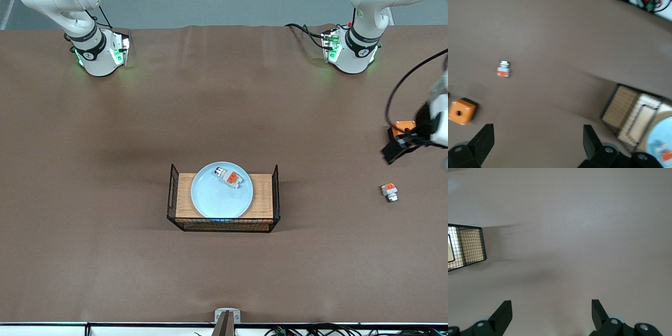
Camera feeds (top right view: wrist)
How far is the plate at pixel (658, 142) beyond where the jaws currently end, along the gripper axis?
Answer:
253 mm.
Identify whether the plate at pixel (658, 142) is left or right of the gripper in the image.
Answer:
Right.
Is the plate at pixel (658, 142) higher or lower than the gripper's aim point in the wrist camera, and by what distance?
Answer:
150 mm down.
